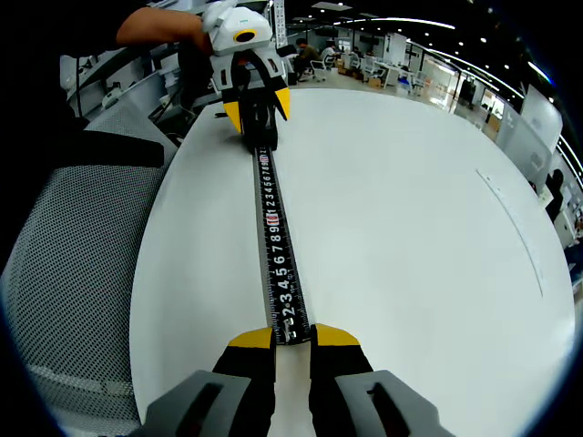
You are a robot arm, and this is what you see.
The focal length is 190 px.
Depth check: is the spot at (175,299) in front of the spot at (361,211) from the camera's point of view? yes
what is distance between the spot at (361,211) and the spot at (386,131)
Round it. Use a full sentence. The real-world distance between the spot at (361,211) and the spot at (386,131) is approximately 0.21 m.
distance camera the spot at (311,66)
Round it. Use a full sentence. The image puts the spot at (311,66) at a depth of 3.20 m.
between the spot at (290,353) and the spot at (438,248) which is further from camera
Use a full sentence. Between the spot at (290,353) and the spot at (438,248), the one lying at greater depth is the spot at (438,248).
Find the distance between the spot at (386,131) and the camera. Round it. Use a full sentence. The spot at (386,131) lies at roughly 0.28 m from the camera.
